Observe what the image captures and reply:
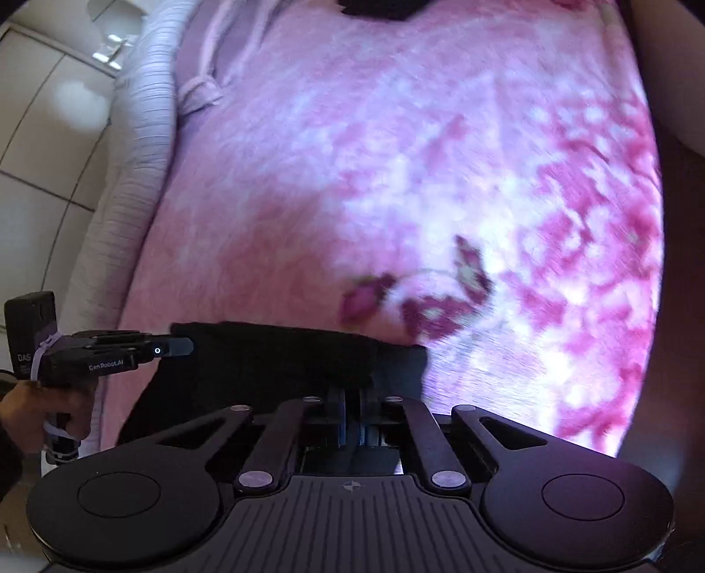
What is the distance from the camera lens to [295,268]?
1.081 feet

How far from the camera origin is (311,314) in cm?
29.8

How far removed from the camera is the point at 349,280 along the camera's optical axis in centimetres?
28.6

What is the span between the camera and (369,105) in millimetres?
344

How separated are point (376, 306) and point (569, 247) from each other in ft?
0.518

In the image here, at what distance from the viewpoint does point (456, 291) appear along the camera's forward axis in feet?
0.750

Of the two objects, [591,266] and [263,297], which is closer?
[591,266]

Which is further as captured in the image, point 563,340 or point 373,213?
point 373,213

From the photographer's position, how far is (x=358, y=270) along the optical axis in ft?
0.930

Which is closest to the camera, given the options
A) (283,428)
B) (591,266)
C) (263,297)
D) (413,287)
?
(283,428)

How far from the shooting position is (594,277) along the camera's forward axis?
0.567 ft

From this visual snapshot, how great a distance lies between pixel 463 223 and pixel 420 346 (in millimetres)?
102

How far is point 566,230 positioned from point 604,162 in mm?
76

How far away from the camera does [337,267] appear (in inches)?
11.72

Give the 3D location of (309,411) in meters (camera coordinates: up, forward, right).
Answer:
(-0.031, 0.090, -0.013)

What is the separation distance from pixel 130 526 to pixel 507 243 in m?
0.248

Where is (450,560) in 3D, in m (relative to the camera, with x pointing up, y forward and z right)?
(-0.037, 0.035, 0.014)

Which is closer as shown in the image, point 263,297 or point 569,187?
point 569,187

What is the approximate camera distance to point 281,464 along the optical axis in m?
0.060

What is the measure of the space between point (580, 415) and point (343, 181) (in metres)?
0.303

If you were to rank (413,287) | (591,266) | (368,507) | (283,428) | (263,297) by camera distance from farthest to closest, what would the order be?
1. (263,297)
2. (413,287)
3. (591,266)
4. (283,428)
5. (368,507)

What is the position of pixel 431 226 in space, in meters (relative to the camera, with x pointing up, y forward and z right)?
(0.065, 0.255, 0.063)

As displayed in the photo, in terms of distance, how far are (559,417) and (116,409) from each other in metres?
0.692
